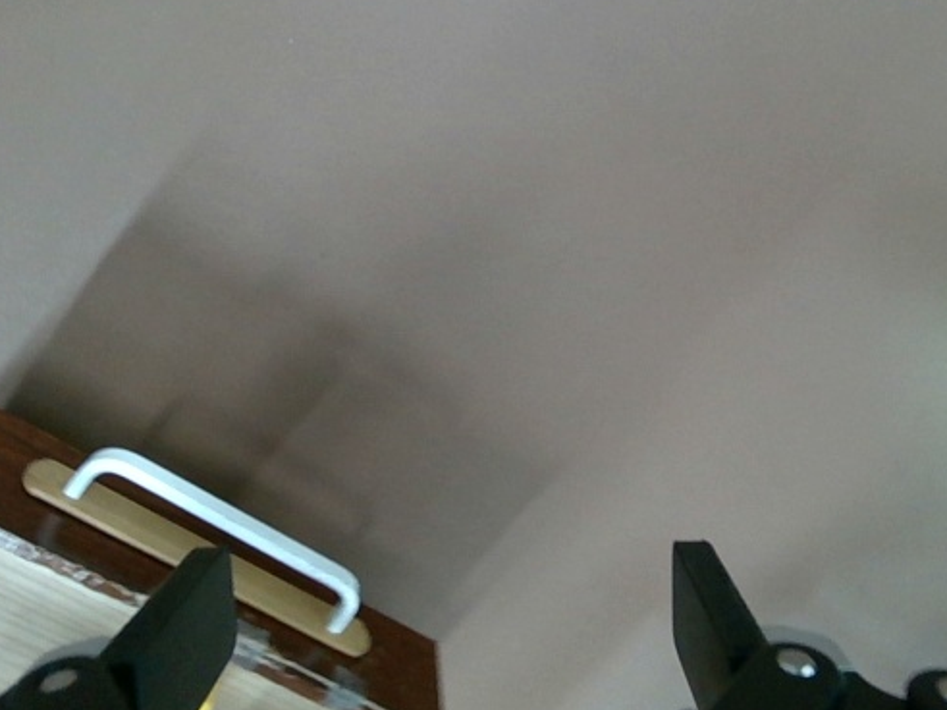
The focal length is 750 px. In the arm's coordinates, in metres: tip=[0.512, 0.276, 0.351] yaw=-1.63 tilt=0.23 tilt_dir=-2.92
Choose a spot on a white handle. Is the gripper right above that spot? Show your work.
White handle: at (116, 462)
Where the gripper would land: (446, 200)
Offset right in the picture ≈ -0.169 m
Offset up in the picture ≈ -0.093 m
Picture right, in the arm's axes = (cos(yaw), sin(yaw)) = (cos(-1.63), sin(-1.63)) = (-0.059, -0.998)
Picture up, in the arm's axes = (-sin(yaw), cos(yaw)) = (0.998, -0.059)
Move = offset right × picture right + offset up × picture up = -0.169 × (-0.059, -0.998) + (-0.093) × (0.998, -0.059) = (-0.083, 0.174) m
Goal = tip + move = (0.512, 0.276) + (-0.083, 0.174) = (0.429, 0.450) m
Length of the move = √((-0.083)² + 0.174²) = 0.193 m
Lined up (within 0.02 m)? 0.193 ≥ 0.02, so no
